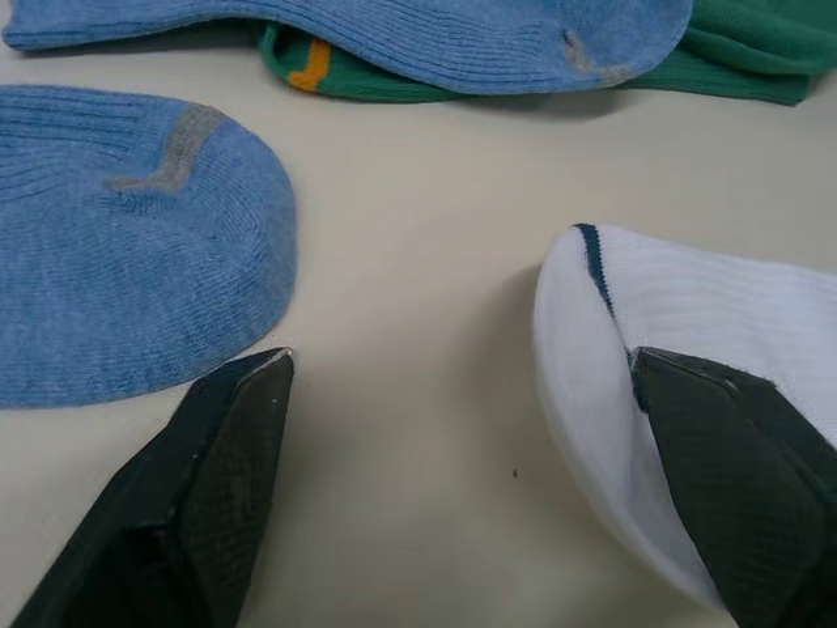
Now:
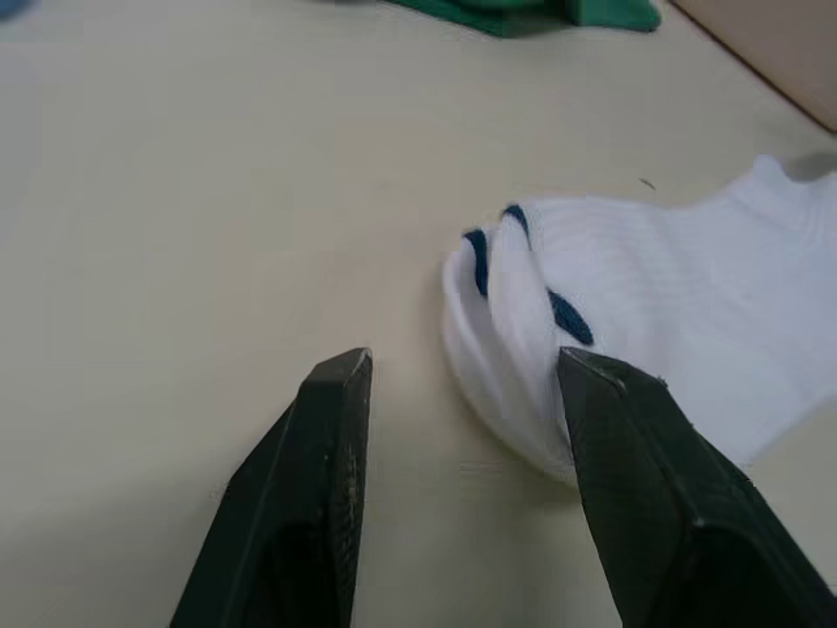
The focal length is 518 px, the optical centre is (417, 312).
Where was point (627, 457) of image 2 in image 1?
on the gripper
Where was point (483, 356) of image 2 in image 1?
moved
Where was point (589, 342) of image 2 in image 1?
moved
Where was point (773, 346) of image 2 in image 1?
out of view
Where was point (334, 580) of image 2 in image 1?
on the gripper
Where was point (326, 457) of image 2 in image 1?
on the gripper
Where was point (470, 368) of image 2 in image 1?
moved
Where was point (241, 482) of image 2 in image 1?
on the gripper
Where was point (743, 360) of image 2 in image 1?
out of view
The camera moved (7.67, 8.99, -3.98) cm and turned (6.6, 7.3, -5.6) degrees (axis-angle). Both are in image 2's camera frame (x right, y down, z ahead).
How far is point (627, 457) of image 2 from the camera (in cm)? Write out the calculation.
Same point in image 1: it moves with the camera, so can't triangulate
Depth by eye ≈ 6.8 cm
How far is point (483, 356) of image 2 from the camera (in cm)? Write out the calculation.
Same point in image 1: it moved, so can't triangulate
Depth by eye ≈ 9.8 cm
